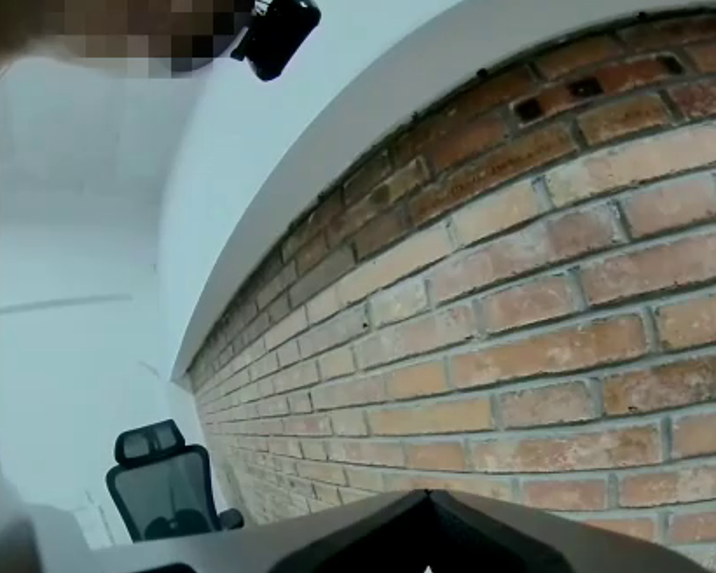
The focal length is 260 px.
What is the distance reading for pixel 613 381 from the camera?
169mm

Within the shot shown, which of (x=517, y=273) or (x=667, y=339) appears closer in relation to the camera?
(x=667, y=339)

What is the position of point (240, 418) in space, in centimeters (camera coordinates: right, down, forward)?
(-47.9, 47.4, 94.5)

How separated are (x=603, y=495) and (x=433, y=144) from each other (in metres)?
0.505

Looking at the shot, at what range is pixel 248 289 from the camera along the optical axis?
82.8cm

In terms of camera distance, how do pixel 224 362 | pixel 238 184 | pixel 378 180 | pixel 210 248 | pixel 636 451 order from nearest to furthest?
pixel 636 451
pixel 378 180
pixel 238 184
pixel 210 248
pixel 224 362

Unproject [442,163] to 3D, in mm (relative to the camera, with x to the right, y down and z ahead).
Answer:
(107, -174, 354)

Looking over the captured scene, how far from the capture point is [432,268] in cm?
35.1

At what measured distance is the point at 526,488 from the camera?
0.691 feet

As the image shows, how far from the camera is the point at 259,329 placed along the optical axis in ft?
2.511

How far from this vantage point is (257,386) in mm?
788

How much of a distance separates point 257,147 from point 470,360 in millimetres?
492

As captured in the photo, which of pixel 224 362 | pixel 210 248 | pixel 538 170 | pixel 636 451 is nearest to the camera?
pixel 636 451

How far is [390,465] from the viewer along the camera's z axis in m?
0.375

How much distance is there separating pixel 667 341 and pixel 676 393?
5.4 cm

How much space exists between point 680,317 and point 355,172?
50.9 cm

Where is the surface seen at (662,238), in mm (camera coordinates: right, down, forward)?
(276, -70, 154)

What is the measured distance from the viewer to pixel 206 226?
69.9 cm

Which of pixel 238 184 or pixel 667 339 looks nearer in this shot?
pixel 667 339

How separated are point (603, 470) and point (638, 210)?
0.923 ft

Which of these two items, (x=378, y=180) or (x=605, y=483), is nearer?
(x=605, y=483)

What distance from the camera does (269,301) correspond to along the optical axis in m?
0.712

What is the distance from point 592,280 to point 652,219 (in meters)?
0.089
